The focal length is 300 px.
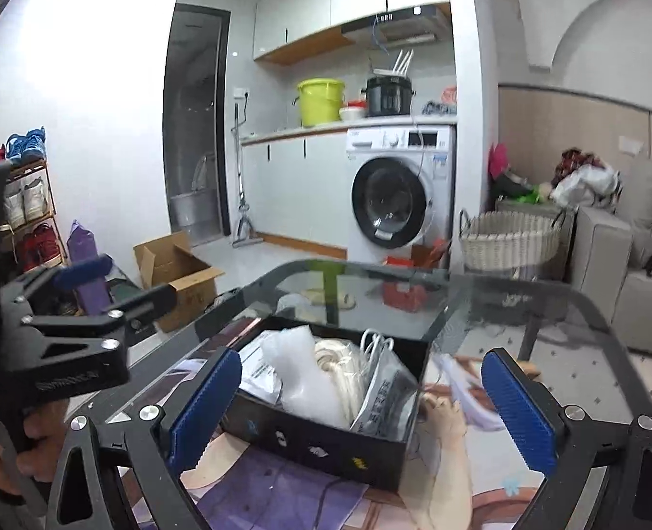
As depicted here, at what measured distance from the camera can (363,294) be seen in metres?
0.624

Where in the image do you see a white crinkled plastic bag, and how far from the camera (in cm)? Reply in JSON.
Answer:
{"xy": [300, 378], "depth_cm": 19.5}

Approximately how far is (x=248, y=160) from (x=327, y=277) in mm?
1991

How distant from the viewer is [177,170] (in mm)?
2162

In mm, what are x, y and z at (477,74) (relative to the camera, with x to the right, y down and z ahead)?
(662, -887, 1012)

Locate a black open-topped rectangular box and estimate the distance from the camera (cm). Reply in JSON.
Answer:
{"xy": [329, 450], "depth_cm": 18.1}

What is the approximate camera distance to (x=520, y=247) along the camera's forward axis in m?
0.939

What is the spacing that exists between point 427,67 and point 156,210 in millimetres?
1924

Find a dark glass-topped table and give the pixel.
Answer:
[516, 292]

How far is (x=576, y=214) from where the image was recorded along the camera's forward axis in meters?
1.041

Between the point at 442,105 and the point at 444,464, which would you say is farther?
the point at 442,105

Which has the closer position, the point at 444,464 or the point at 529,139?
the point at 444,464

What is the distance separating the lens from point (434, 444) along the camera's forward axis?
0.213 m

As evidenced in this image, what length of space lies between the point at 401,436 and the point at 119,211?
1.560 meters

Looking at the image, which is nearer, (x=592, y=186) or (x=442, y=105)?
(x=592, y=186)

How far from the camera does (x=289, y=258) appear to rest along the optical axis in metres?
2.076

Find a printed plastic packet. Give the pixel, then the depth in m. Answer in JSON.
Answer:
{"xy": [387, 397], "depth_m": 0.201}

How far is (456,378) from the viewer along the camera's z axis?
291mm

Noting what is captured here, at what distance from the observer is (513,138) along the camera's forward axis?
1403 millimetres

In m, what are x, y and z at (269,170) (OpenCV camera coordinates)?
(-0.448, -0.726, 2.180)

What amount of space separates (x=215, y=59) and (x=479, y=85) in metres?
2.178
